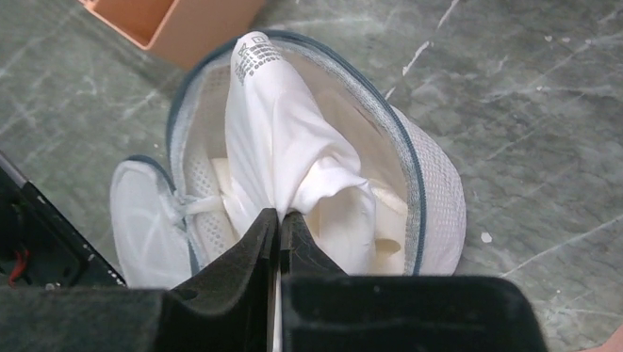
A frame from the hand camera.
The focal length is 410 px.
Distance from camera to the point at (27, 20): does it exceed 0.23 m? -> Yes.
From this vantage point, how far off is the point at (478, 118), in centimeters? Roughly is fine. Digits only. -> 30
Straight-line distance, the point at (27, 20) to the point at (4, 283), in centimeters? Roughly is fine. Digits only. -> 28
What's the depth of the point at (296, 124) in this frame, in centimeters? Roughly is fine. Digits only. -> 15
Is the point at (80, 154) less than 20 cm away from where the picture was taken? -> No.
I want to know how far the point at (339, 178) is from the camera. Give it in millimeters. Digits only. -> 146
